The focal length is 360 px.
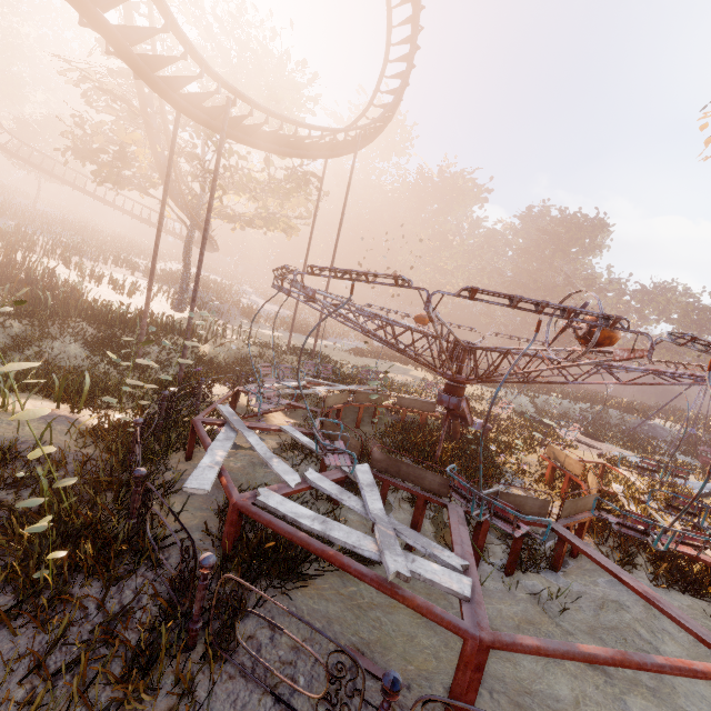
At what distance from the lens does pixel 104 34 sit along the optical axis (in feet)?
26.3

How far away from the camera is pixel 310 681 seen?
352 cm

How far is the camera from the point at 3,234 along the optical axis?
24.5 meters

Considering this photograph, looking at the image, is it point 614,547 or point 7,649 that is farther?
point 614,547

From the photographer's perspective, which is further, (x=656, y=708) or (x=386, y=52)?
(x=386, y=52)

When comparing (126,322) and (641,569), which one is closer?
(641,569)

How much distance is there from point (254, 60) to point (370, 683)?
26.7 meters

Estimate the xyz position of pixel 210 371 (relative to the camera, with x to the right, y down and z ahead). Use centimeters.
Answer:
(-628, 70, 1539)

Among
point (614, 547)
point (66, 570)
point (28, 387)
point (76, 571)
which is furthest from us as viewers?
point (28, 387)

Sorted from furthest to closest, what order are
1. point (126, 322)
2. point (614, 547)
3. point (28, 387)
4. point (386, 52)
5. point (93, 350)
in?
point (386, 52), point (126, 322), point (93, 350), point (28, 387), point (614, 547)

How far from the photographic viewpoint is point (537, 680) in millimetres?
4219

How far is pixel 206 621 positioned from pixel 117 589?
1146mm

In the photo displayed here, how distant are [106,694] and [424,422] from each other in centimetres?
1042

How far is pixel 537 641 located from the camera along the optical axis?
3.50 m

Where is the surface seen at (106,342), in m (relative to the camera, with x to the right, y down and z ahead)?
(-9.21, -0.47, 13.13)

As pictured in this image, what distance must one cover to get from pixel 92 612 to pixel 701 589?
30.1 ft

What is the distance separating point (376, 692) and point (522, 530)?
2397mm

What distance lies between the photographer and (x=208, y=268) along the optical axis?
5619 cm

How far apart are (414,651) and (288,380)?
22.0 feet

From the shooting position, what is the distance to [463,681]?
11.2ft

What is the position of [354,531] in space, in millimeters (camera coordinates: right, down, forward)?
(-7, 2250, 4543)

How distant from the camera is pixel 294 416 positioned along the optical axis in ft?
42.7

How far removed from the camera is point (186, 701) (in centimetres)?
312
